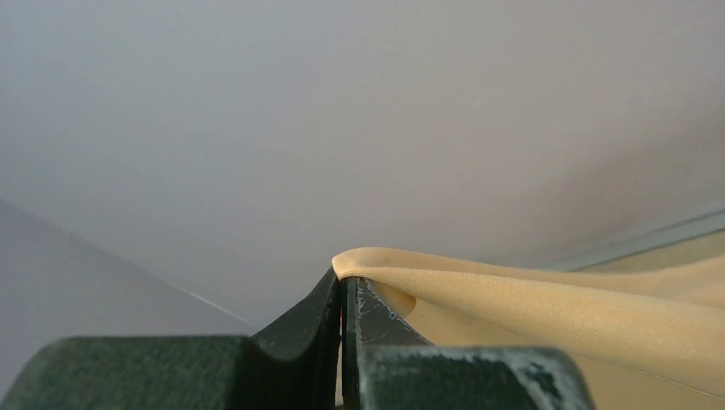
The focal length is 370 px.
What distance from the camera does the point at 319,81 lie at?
30.9cm

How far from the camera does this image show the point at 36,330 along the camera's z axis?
38.1 cm

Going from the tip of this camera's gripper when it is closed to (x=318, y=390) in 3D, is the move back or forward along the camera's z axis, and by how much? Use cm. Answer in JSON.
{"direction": "back", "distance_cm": 8.3}

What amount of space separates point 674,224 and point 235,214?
22.22 inches

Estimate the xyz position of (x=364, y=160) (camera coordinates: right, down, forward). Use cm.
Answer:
(-0.3, -5.0, 37.7)

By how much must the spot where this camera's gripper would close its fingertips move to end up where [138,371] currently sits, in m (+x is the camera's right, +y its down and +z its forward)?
(-0.013, -0.010, -0.116)

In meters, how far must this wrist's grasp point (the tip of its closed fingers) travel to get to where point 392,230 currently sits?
0.323

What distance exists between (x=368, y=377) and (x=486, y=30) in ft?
1.013

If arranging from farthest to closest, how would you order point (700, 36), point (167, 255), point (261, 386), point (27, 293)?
point (167, 255) > point (27, 293) > point (700, 36) > point (261, 386)

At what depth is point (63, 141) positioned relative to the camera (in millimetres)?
340

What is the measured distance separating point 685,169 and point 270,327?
504 millimetres

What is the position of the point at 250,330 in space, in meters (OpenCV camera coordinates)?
(-0.209, 0.219, 0.655)

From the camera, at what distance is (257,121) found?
0.336m

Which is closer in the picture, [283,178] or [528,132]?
[528,132]

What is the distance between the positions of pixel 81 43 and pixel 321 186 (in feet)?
0.761

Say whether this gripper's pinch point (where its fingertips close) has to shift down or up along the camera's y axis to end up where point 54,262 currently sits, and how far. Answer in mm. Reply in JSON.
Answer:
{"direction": "down", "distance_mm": 37}

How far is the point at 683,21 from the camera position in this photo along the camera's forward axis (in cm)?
28.4

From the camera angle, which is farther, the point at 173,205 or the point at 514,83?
the point at 173,205

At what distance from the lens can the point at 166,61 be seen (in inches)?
11.39

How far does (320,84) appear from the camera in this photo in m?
0.312

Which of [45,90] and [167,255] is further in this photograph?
[167,255]

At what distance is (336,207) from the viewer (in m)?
0.429

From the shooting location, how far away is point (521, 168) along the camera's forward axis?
0.396 metres

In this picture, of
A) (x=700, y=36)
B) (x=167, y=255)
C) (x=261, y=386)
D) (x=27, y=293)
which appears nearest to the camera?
(x=261, y=386)

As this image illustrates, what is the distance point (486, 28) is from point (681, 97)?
209 mm

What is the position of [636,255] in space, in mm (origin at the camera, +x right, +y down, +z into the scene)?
(357, 63, 483)

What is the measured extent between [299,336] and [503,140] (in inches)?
13.33
